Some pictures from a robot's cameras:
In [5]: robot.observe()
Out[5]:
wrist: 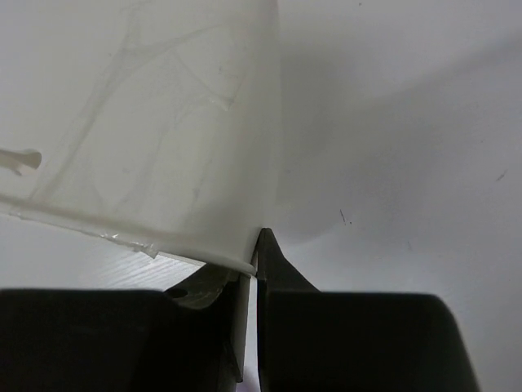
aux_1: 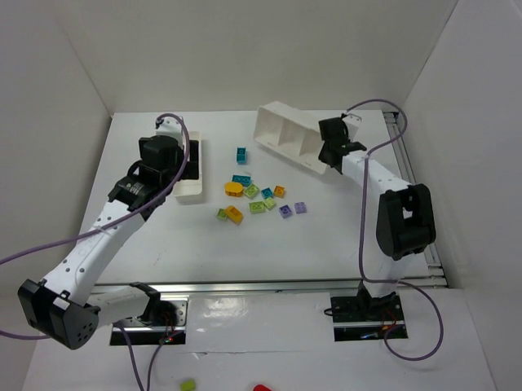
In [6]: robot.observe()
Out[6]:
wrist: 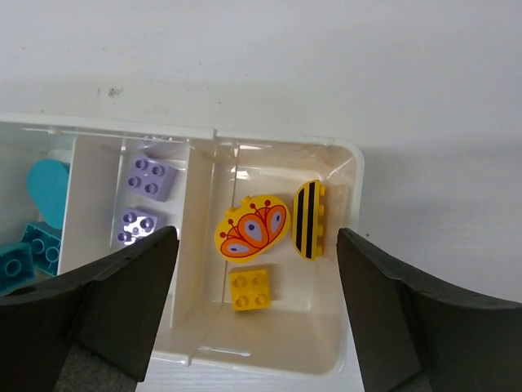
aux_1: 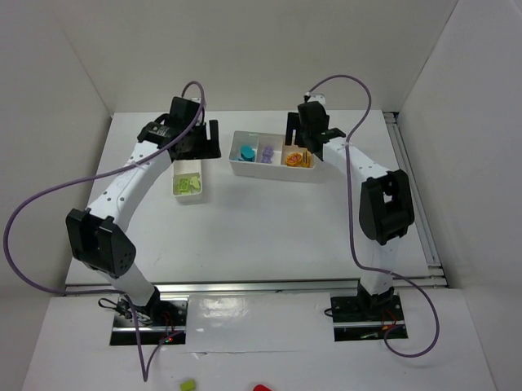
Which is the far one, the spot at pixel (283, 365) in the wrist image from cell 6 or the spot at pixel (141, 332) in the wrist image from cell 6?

spot at pixel (283, 365) in the wrist image from cell 6

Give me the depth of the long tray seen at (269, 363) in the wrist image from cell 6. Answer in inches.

7.6

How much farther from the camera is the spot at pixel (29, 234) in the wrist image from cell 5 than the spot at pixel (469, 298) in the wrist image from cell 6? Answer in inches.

8.3

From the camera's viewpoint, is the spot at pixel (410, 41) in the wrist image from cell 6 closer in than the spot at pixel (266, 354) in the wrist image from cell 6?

no

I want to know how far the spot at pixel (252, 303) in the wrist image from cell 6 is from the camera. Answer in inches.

10.4

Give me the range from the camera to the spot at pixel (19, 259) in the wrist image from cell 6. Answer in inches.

10.2

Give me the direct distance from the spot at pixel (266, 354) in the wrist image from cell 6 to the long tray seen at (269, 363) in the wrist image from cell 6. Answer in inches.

0.4

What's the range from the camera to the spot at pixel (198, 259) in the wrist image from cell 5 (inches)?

10.4

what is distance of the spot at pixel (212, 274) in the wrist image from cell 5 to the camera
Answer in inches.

3.5

